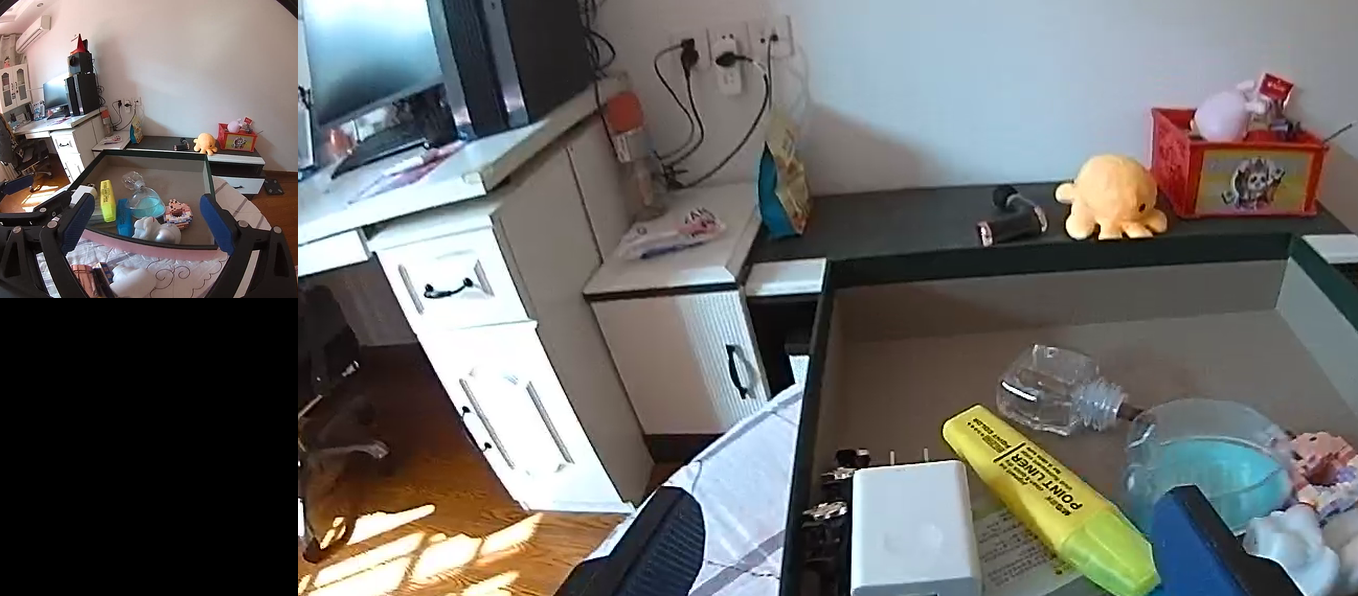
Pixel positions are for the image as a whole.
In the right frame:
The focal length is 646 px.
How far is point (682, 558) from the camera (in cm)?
9.9
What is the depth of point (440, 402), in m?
1.431
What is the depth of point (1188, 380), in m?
0.319
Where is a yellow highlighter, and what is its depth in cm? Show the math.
Pixel: (1045, 499)
Endpoints: (1026, 529), (1078, 475)
Size in the image = √((1078 − 1026)² + (529 − 475)²) = 75 px
True size ≈ 2.5 cm
Depth = focal length × true size ÷ size in the image = 646 × 2.5 ÷ 75 = 21.5 cm
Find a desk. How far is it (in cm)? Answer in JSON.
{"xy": [412, 193], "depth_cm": 73.8}
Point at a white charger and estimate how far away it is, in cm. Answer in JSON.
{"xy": [909, 534], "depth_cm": 19.3}
